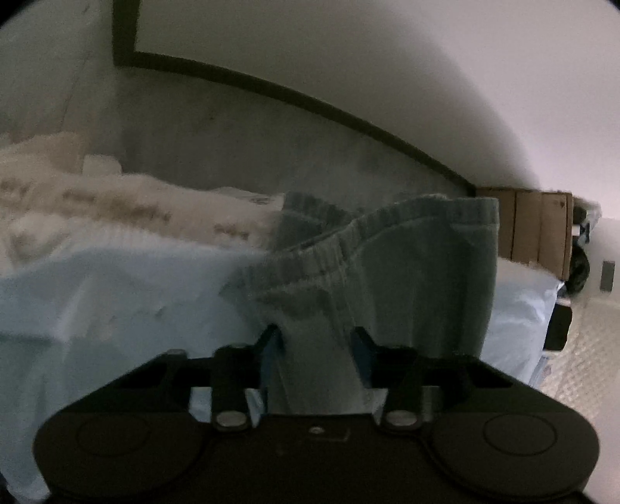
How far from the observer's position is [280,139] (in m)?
0.797

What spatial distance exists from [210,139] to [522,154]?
1.083 metres

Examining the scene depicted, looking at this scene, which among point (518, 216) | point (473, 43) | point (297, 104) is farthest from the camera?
point (518, 216)

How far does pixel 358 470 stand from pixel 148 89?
85.4 centimetres

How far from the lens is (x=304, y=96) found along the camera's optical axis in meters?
0.762

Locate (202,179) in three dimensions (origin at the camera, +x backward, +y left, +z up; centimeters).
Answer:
(-70.0, 29.4, 23.3)

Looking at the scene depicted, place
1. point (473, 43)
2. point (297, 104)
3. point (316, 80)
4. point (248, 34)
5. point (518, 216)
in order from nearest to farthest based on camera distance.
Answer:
point (473, 43) → point (248, 34) → point (316, 80) → point (297, 104) → point (518, 216)

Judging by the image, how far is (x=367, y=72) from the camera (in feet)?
1.943

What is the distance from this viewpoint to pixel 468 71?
476 millimetres

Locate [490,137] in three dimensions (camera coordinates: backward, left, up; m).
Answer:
(-0.779, -0.611, 0.444)

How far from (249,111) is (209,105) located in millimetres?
122

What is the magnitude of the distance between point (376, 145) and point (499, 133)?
0.460 metres

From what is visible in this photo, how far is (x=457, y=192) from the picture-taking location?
52.27 inches

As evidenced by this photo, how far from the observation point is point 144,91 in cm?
56.1

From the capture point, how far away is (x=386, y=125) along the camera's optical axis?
893 millimetres

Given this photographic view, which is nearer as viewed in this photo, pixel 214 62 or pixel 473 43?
pixel 473 43

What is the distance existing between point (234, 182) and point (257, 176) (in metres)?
0.072

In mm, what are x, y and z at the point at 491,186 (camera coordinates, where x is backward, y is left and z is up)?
(-1242, -928, 418)

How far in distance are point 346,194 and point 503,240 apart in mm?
849

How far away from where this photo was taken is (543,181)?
968mm

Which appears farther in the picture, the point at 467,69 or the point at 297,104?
the point at 297,104

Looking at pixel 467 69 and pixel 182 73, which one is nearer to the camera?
pixel 467 69

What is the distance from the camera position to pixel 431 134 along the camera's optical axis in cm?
89.7
